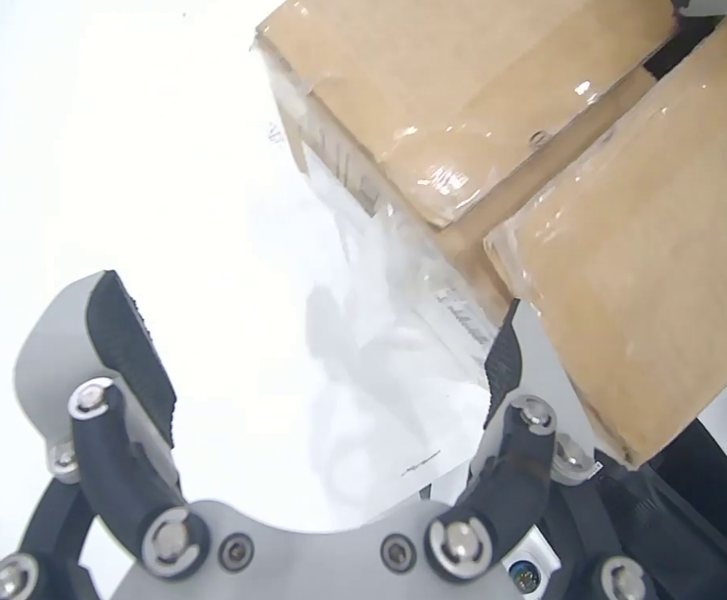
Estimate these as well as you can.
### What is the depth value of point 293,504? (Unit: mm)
roughly 306 millimetres

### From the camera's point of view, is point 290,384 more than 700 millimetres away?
no

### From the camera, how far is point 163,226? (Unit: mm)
roughly 306 millimetres

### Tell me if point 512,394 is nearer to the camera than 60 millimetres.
no

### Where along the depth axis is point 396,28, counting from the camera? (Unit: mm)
roughly 154 millimetres

